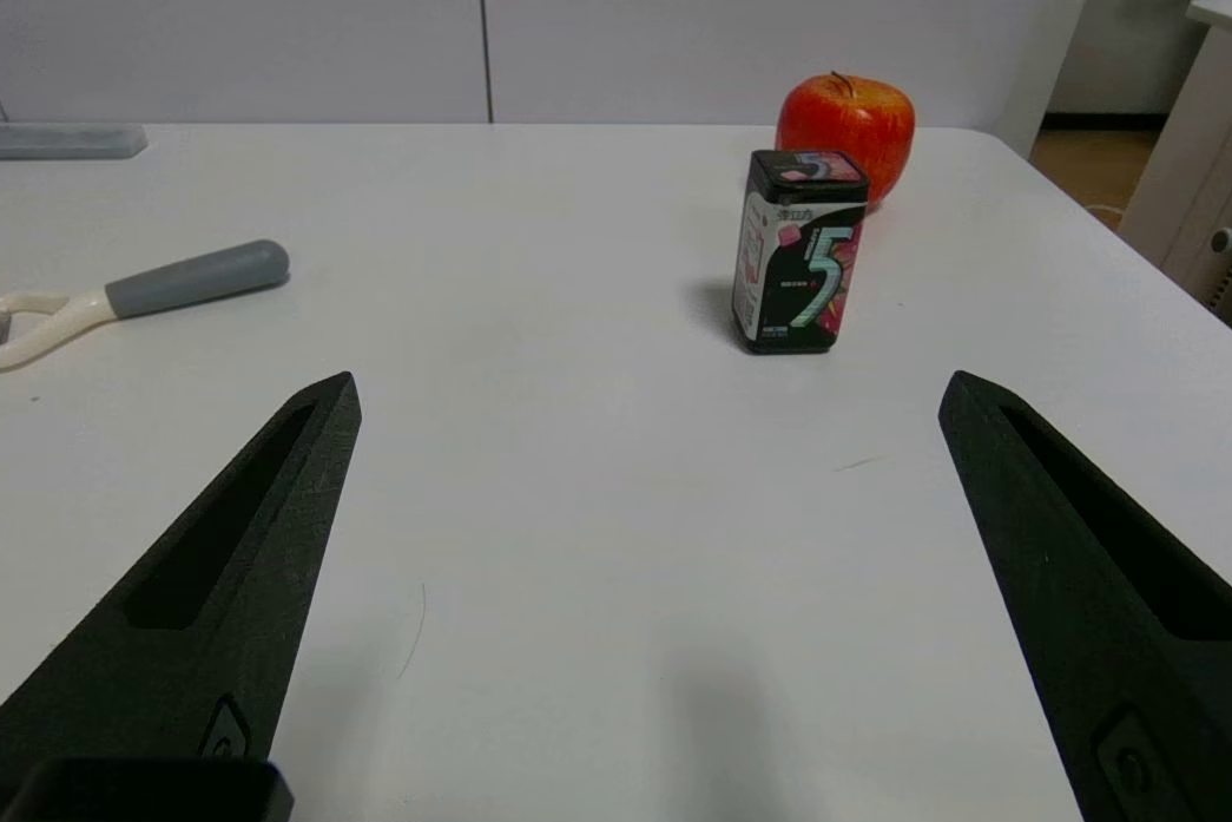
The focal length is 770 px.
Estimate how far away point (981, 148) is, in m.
0.591
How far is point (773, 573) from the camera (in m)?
0.256
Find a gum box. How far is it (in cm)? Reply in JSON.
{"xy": [803, 250], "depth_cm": 31.9}
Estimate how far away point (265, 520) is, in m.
0.095
